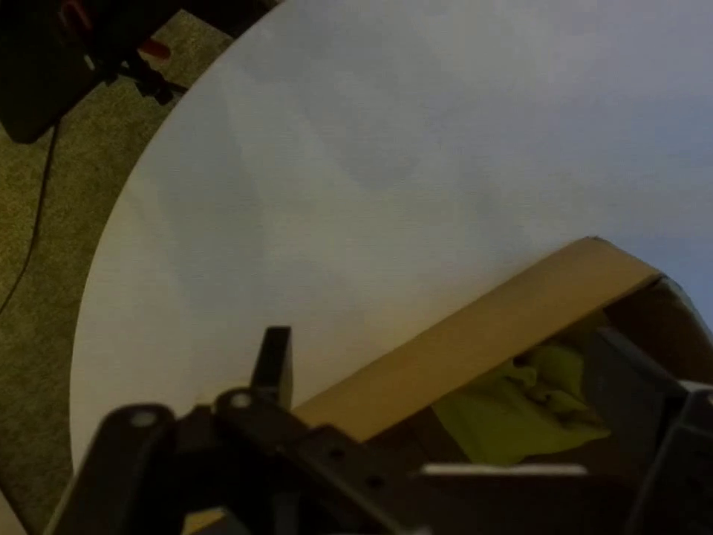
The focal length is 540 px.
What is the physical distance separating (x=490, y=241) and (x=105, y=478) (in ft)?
1.80

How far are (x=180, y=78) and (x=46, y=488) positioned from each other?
1.45 metres

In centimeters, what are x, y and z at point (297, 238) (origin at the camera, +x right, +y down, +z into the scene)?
(-7.1, -3.4, 64.9)

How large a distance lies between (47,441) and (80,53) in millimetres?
1570

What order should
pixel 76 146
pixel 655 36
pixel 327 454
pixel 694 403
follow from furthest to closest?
pixel 76 146 > pixel 655 36 > pixel 694 403 > pixel 327 454

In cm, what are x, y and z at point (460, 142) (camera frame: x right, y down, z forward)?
(11.0, -13.4, 58.6)

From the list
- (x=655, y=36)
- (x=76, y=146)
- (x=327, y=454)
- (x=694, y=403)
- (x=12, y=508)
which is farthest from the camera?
(x=12, y=508)

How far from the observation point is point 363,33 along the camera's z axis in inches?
23.23

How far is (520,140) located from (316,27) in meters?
0.25

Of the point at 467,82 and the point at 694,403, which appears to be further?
the point at 467,82

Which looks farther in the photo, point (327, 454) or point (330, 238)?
point (330, 238)

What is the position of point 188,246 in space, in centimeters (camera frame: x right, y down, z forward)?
(-21.5, -2.7, 68.8)

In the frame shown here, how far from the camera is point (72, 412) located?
30.73 inches

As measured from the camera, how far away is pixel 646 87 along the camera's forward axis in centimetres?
53.7

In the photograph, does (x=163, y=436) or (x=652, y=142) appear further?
(x=652, y=142)

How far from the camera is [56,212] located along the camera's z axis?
161.0cm

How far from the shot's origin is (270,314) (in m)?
0.68

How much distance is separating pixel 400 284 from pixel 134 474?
550 mm

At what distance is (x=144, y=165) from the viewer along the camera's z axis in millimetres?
684

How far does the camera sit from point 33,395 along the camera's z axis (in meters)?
1.76

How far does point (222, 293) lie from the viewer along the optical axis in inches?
27.03

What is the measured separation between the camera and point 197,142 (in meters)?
0.66

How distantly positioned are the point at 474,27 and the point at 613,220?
0.24 m
